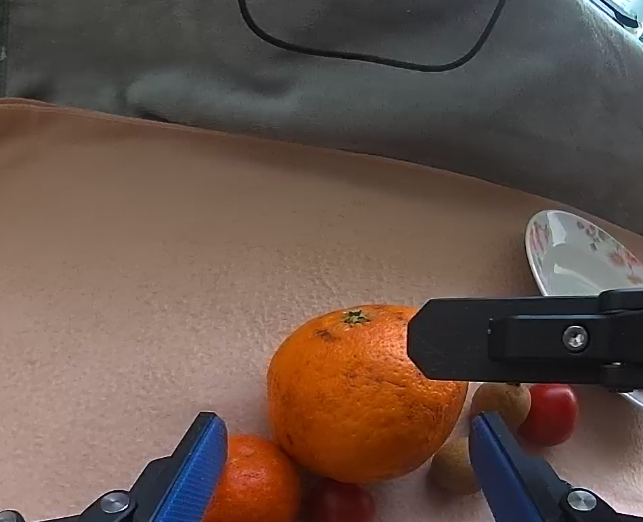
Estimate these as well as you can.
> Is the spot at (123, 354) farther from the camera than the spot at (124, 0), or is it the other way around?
spot at (124, 0)
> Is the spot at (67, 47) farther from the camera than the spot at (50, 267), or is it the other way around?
spot at (67, 47)
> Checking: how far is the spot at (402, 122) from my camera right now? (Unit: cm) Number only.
26.1
